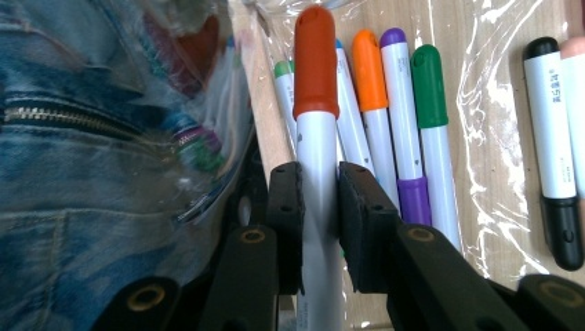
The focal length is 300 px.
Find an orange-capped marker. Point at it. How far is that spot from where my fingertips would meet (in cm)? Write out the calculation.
Where the fingertips would meet: at (315, 183), depth ≈ 11.2 cm
Orange-capped marker: at (373, 99), depth ≈ 17.8 cm
Forward = object depth - fingertip depth = 17.8 - 11.2 = 6.6 cm
Right of the fingertips ≈ 3.9 cm
Down from the fingertips ≈ -4.5 cm
Straight-line distance = sqrt(forward^2 + right^2 + down^2) = sqrt(6.6^2 + 3.9^2 + (-4.5)^2) = 8.9 cm
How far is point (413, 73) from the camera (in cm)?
17.5
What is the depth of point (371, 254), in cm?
7.5
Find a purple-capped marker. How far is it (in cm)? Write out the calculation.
Position in the image: (413, 192)
Edge pixels: (392, 129), (416, 126)
Apparent span = sqrt((416 - 392)^2 + (129 - 126)^2) = 24 px
Real span ≈ 1.4 cm
Depth = focal length * real span / apparent span = 300 * 1.4 / 24 = 17.5 cm
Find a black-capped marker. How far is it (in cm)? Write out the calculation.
Position in the image: (559, 202)
Edge pixels: (539, 37), (567, 269)
Apparent span = sqrt((567 - 539)^2 + (269 - 37)^2) = 234 px
Real span ≈ 13.4 cm
Depth = focal length * real span / apparent span = 300 * 13.4 / 234 = 17.2 cm
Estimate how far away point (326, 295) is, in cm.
9.0
